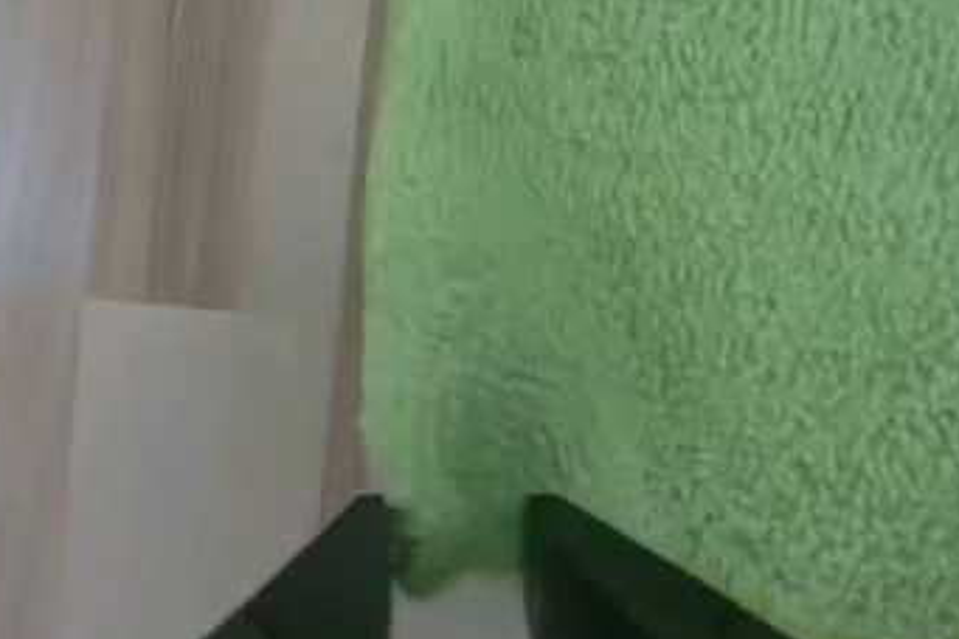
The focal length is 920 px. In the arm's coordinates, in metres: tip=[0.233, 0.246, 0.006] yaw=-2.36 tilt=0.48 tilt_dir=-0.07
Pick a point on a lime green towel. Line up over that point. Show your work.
Lime green towel: at (819, 206)
Where the gripper would land: (488, 503)
Gap right in the image: about 0.042 m
Gap up in the image: about 0.039 m
Image right, in the arm's axes = (cos(yaw), sin(yaw)) = (cos(-2.36), sin(-2.36)) = (-0.710, -0.704)
Image up, in the arm's axes = (-sin(yaw), cos(yaw)) = (0.704, -0.710)
Move = gap right * image right + gap up * image up = 0.042 * (-0.710, -0.704) + 0.039 * (0.704, -0.710) = (-0.002, -0.057) m
Target = tip + move = (0.233, 0.246) + (-0.002, -0.057) = (0.231, 0.189) m
Length of the move = sqrt((-0.002)^2 + (-0.057)^2) = 0.057 m
Lined up already (within 0.02 m)? 0.057 >= 0.02, so no
